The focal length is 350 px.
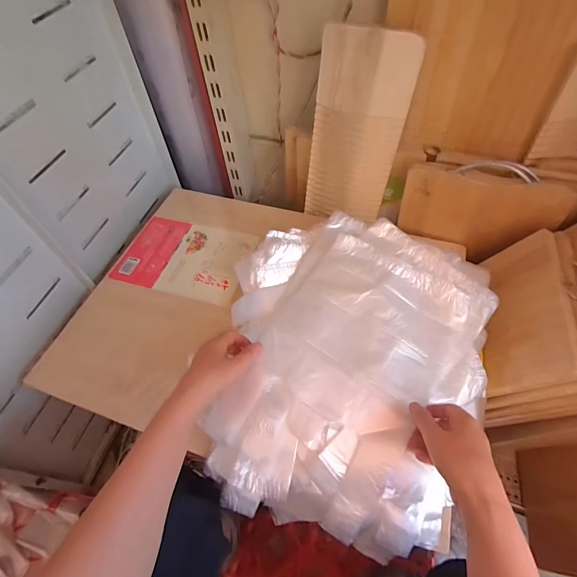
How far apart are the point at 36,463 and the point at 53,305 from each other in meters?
0.32

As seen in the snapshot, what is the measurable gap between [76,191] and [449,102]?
26.74 inches

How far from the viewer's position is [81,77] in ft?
1.88

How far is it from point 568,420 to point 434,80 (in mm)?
566

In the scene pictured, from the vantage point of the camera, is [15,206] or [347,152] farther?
[347,152]

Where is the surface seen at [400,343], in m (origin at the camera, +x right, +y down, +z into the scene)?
(0.155, 0.076, 0.481)

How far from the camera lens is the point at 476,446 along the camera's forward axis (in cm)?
35.4

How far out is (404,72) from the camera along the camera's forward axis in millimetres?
528

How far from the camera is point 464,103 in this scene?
58.8 cm

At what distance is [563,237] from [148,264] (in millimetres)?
736

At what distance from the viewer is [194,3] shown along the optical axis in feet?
1.85

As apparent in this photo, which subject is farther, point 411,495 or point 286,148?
point 286,148

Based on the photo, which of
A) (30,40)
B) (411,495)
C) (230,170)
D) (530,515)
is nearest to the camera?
(411,495)

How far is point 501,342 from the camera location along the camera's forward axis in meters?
0.57

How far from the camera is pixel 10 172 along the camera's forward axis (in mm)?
497

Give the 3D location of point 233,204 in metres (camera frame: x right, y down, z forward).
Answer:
(-0.153, -0.236, 0.960)

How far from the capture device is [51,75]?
0.52 meters

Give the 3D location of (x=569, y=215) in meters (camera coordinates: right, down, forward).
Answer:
(0.456, -0.119, 0.563)

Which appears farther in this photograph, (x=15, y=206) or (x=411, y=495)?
(x=15, y=206)

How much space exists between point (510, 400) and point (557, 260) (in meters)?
0.22

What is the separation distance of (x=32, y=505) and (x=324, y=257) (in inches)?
32.09

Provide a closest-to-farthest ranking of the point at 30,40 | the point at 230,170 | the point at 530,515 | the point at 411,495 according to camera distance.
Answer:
the point at 411,495, the point at 30,40, the point at 530,515, the point at 230,170

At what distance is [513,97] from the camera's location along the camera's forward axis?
55.8 centimetres
